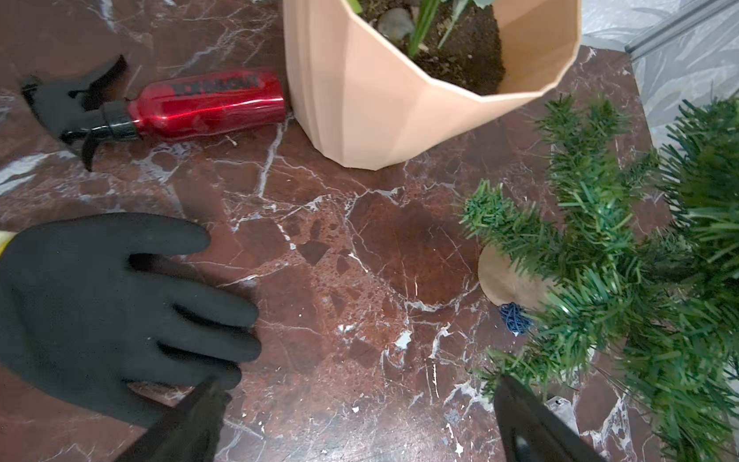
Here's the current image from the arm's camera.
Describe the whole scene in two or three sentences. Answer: A black glove and a red bottle with a black trigger top lie on a reddish-brown surface with white veins. A peach-coloured pot holding soil and a plant stands near the top, and an artificial green tree is on the right with a small blue ball near its round base. Two dark, blurry gripper fingers show at the bottom edge.
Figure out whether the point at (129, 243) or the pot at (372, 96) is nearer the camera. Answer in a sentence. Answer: The nearer to the camera, of the pot at (372, 96) and the point at (129, 243), is the pot at (372, 96).
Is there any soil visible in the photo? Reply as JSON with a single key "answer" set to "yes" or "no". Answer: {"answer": "yes"}
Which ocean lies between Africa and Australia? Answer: The Indian Ocean
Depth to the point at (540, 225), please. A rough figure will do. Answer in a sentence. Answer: The estimated depth of the point at (540, 225) from the camera is 25 cm.
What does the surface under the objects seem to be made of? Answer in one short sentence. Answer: It seems to be made of polished marble or a similar stone.
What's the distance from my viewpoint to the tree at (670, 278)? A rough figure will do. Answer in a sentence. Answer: The camera depth at the tree at (670, 278) is 22 cm.
